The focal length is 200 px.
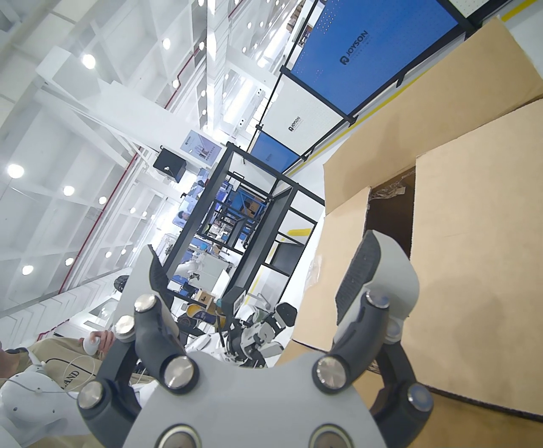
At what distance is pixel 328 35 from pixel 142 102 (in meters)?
3.021

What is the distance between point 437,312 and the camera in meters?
0.148

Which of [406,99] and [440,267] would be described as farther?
[406,99]

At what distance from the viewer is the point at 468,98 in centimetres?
18.4

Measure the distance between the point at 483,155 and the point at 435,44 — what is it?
2.401 metres

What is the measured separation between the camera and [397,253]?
0.084m

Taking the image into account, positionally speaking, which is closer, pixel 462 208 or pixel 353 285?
pixel 353 285

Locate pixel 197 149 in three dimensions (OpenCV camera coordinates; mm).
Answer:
(-1193, -1307, 3547)

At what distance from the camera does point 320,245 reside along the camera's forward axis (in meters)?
0.367

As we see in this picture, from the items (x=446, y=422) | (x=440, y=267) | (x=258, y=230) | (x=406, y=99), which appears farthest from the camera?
(x=258, y=230)

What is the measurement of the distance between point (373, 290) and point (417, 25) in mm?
2513

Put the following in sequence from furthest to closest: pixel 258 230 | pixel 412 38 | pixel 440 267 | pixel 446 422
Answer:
pixel 412 38 → pixel 258 230 → pixel 440 267 → pixel 446 422

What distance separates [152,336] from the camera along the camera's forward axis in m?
0.068

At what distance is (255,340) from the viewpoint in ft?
1.333

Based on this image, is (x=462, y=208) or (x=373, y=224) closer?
(x=462, y=208)

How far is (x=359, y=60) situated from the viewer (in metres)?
1.978

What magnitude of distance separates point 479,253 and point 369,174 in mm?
193

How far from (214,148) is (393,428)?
3.916 meters

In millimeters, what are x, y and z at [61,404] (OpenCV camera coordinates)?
(-415, 365, 378)

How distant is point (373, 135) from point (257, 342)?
0.428 metres

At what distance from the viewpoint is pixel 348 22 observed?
1696 millimetres

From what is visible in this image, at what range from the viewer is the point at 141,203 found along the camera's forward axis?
5.162 meters

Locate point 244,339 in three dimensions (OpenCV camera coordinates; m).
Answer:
(-0.042, 0.234, 0.420)
